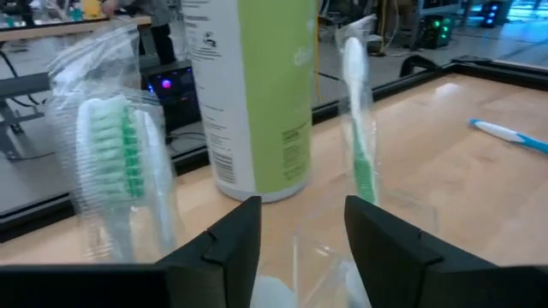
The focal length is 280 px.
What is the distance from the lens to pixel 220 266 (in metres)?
0.06

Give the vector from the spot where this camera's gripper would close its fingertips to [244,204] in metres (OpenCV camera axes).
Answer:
(-0.021, -0.003, -0.014)

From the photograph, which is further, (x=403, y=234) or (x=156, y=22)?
(x=156, y=22)

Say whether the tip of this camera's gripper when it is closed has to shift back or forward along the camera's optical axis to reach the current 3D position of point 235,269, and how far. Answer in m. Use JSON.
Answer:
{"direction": "back", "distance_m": 0.042}

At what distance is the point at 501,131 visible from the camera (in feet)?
1.18

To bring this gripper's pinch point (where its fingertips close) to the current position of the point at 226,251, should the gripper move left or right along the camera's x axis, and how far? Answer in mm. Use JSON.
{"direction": "left", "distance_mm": 22}

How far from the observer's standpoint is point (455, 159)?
0.33m

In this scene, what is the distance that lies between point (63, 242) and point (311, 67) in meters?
0.27

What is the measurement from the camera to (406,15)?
13.646ft

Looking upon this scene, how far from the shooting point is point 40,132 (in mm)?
2418

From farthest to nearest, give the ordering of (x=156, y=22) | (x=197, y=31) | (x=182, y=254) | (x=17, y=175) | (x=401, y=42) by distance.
(x=401, y=42)
(x=156, y=22)
(x=17, y=175)
(x=197, y=31)
(x=182, y=254)

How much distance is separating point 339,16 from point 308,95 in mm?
5125

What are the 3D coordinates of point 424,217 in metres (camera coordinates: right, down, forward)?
(0.136, 0.056, 0.252)

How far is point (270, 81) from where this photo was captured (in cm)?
21.0

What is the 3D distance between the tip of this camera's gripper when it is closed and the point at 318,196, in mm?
178

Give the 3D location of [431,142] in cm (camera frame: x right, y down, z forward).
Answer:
(20.5, -1.9, 36.2)

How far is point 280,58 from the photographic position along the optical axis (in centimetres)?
20.3

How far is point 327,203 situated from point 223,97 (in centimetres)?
14.1

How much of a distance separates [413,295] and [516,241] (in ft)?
0.77

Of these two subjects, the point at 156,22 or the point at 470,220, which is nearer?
the point at 470,220

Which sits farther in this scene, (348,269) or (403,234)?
(348,269)

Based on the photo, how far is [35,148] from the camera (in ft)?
7.14

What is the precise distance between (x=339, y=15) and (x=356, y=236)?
5292mm

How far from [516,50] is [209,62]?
4.73 metres

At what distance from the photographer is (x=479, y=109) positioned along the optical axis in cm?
44.3

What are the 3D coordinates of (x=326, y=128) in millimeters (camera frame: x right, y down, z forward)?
(74, -41, 407)

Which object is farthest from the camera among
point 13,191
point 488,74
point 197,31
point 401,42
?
point 401,42
